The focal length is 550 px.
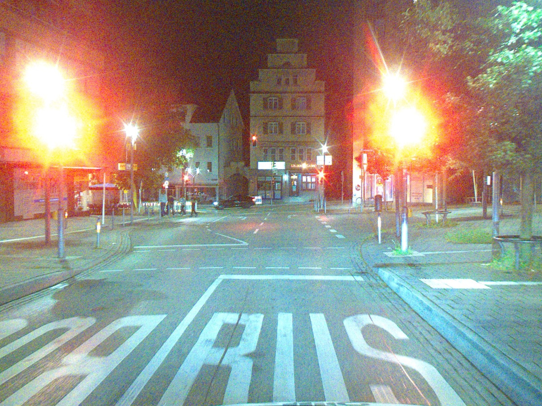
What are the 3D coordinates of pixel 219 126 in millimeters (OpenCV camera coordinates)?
(-6434, -9008, 68094)

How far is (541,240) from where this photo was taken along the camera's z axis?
9.82m

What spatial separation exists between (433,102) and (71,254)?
32.3ft

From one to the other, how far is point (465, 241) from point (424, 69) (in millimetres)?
6080

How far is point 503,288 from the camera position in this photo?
26.7 ft

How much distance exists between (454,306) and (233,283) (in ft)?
13.8

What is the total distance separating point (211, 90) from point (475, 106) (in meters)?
65.8

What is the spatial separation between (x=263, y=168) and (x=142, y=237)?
48.3 m

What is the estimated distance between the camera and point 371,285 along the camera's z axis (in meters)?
9.64

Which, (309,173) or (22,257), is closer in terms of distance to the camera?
(22,257)

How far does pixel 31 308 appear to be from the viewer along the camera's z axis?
799cm

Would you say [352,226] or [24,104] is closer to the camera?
[352,226]

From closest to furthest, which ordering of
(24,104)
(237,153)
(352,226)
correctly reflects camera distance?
(352,226), (24,104), (237,153)

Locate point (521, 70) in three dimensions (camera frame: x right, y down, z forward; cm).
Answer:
(384, -194, 819)

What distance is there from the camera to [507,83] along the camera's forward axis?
856cm

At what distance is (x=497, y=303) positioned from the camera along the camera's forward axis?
694 centimetres

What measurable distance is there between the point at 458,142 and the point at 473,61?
1460mm

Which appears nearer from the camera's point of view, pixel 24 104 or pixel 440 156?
pixel 440 156

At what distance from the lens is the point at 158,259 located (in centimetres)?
1389

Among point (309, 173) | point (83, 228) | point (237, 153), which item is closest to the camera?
point (83, 228)

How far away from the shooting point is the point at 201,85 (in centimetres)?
7287

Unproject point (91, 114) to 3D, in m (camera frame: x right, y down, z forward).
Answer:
(-11.60, -5.46, 36.00)

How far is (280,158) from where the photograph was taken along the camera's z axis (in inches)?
2737
